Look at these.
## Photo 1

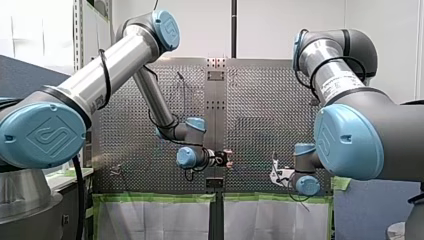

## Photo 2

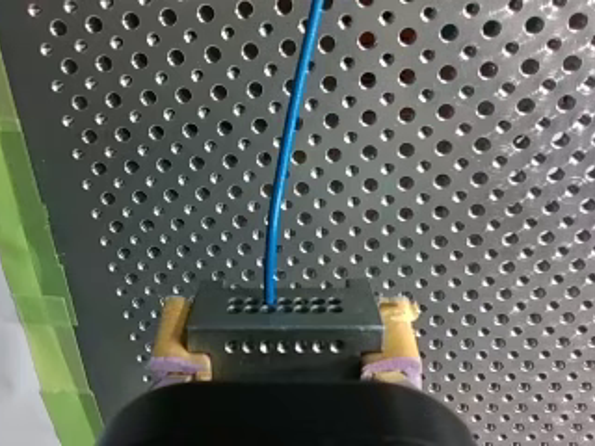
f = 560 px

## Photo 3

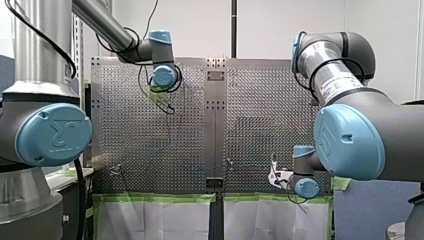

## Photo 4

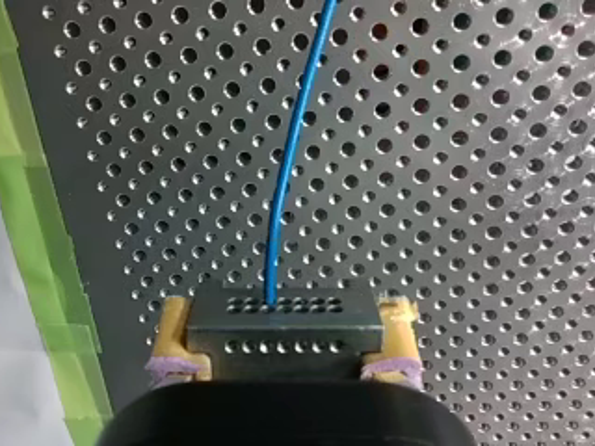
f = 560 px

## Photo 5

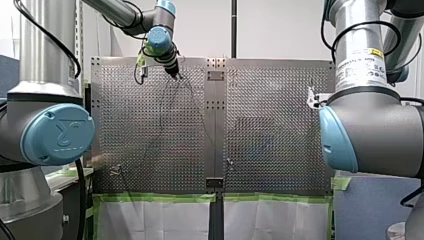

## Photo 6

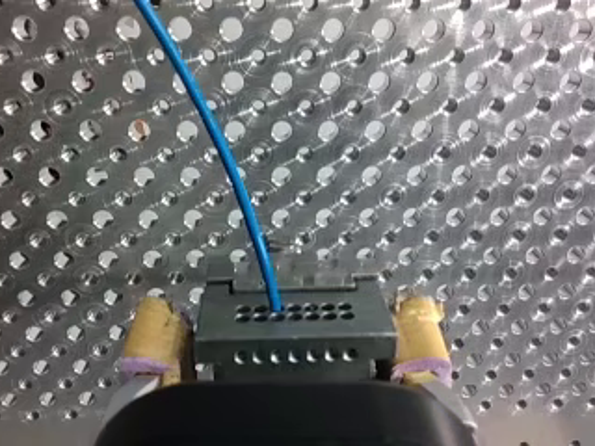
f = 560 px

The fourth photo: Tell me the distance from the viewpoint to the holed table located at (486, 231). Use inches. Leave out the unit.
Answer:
13.2
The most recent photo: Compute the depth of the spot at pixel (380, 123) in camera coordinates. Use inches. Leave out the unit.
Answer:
9.4
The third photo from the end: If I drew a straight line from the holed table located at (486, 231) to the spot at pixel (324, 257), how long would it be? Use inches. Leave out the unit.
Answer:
3.8
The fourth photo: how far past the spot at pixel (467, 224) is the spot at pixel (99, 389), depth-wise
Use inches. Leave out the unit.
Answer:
3.4
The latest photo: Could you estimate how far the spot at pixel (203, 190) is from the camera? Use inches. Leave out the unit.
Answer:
9.6
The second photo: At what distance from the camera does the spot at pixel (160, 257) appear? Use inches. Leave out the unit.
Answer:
14.2
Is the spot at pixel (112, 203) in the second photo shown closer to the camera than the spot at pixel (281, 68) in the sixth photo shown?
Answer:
No.
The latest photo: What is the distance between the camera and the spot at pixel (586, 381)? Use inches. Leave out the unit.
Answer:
11.8
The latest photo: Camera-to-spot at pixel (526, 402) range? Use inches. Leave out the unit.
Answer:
11.9
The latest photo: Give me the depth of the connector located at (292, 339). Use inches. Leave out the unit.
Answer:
4.6
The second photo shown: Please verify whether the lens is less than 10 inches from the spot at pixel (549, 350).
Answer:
No.
